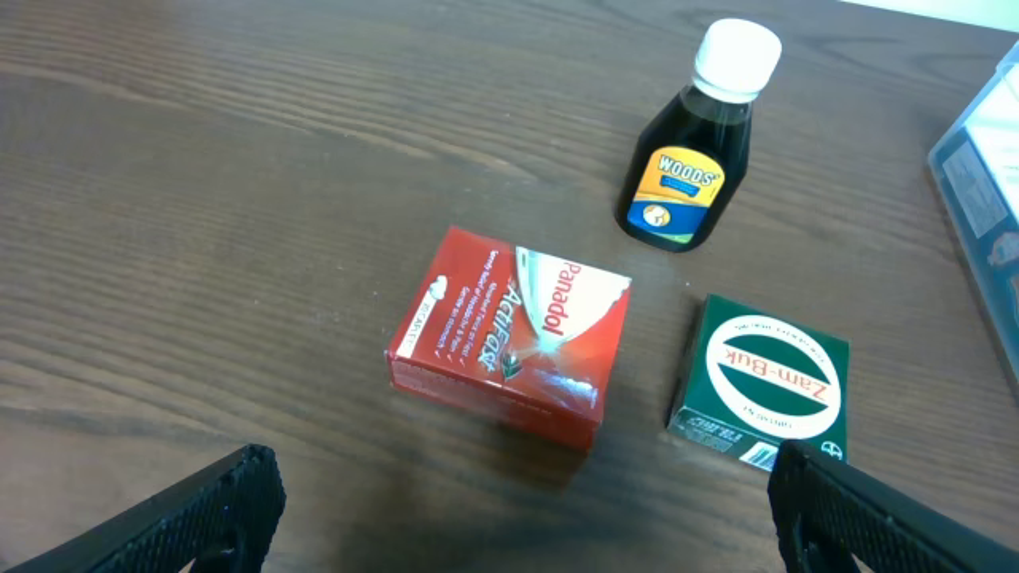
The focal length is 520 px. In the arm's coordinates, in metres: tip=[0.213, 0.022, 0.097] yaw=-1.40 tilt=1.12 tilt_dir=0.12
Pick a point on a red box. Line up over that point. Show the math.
Red box: pixel (503, 344)
Where the gripper would land: (476, 571)
Gap right in the picture ≈ 0.006 m
Gap up in the picture ≈ 0.076 m
Picture right, in the arm's axes = (cos(yaw), sin(yaw)) = (cos(-1.40), sin(-1.40)) = (0.170, -0.985)
Picture up, in the arm's axes = (-sin(yaw), cos(yaw)) = (0.985, 0.170)
Move = gap right × picture right + gap up × picture up = 0.006 × (0.170, -0.985) + 0.076 × (0.985, 0.170) = (0.076, 0.007) m
New position = tip + move = (0.213, 0.022) + (0.076, 0.007) = (0.289, 0.029) m
Length of the move = √(0.076² + 0.007²) = 0.076 m
Lined up to begin with (within 0.02 m)? 0.076 ≥ 0.02, so no
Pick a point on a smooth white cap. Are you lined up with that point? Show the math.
Smooth white cap: pixel (741, 46)
Where the gripper would land: (476, 571)
Gap right in the picture ≈ 0.091 m
Gap up in the picture ≈ 0.168 m
Picture right, in the arm's axes = (cos(yaw), sin(yaw)) = (cos(-1.40), sin(-1.40)) = (0.170, -0.985)
Picture up, in the arm's axes = (-sin(yaw), cos(yaw)) = (0.985, 0.170)
Move = gap right × picture right + gap up × picture up = 0.091 × (0.170, -0.985) + 0.168 × (0.985, 0.170) = (0.181, -0.061) m
New position = tip + move = (0.213, 0.022) + (0.181, -0.061) = (0.394, -0.039) m
Length of the move = √(0.181² + (-0.061)²) = 0.191 m
Lined up (within 0.02 m)? 0.191 ≥ 0.02, so no
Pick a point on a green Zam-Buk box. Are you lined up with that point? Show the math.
Green Zam-Buk box: pixel (761, 395)
Where the gripper would land: (476, 571)
Gap right in the picture ≈ 0.111 m
Gap up in the picture ≈ 0.061 m
Picture right, in the arm's axes = (cos(yaw), sin(yaw)) = (cos(-1.40), sin(-1.40)) = (0.170, -0.985)
Picture up, in the arm's axes = (-sin(yaw), cos(yaw)) = (0.985, 0.170)
Move = gap right × picture right + gap up × picture up = 0.111 × (0.170, -0.985) + 0.061 × (0.985, 0.170) = (0.079, -0.099) m
New position = tip + move = (0.213, 0.022) + (0.079, -0.099) = (0.292, -0.077) m
Length of the move = √(0.079² + (-0.099)²) = 0.127 m
Lined up (within 0.02 m)? 0.127 ≥ 0.02, so no
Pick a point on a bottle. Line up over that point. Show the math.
Bottle: pixel (688, 164)
Where the gripper would land: (476, 571)
Gap right in the picture ≈ 0.087 m
Gap up in the picture ≈ 0.158 m
Picture right, in the arm's axes = (cos(yaw), sin(yaw)) = (cos(-1.40), sin(-1.40)) = (0.170, -0.985)
Picture up, in the arm's axes = (-sin(yaw), cos(yaw)) = (0.985, 0.170)
Move = gap right × picture right + gap up × picture up = 0.087 × (0.170, -0.985) + 0.158 × (0.985, 0.170) = (0.170, -0.059) m
New position = tip + move = (0.213, 0.022) + (0.170, -0.059) = (0.383, -0.037) m
Length of the move = √(0.170² + (-0.059)²) = 0.180 m
Lined up to begin with (within 0.02 m)? 0.180 ≥ 0.02, so no
